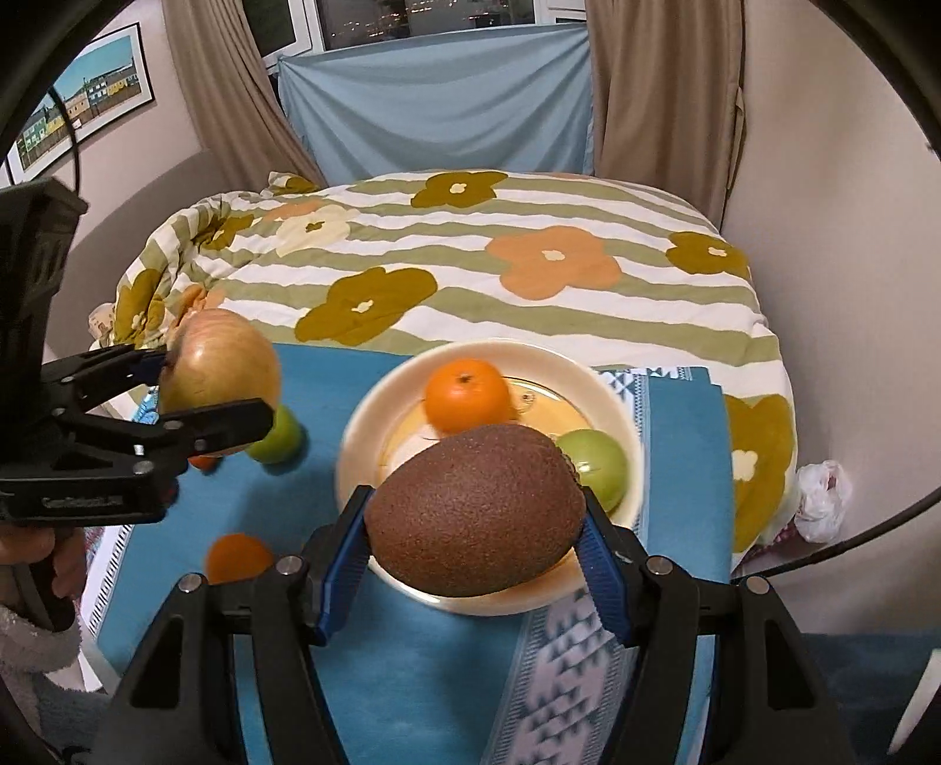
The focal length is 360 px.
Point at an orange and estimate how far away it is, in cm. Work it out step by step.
Position in the image: (467, 395)
Edges: (421, 404), (508, 385)
Apparent size = √((508 - 421)² + (404 - 385)²) = 89 px
Physical size ≈ 6.0 cm
Distance = focal length · physical size / apparent size = 360 · 6.0 / 89 = 24.3 cm
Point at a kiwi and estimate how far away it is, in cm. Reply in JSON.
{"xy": [473, 508], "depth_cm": 8.8}
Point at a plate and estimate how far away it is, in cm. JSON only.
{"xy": [361, 424], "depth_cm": 24.9}
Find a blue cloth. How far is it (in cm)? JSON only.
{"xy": [423, 666], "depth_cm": 17.8}
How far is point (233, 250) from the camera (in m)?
0.903
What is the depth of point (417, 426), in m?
0.274
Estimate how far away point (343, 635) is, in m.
0.190
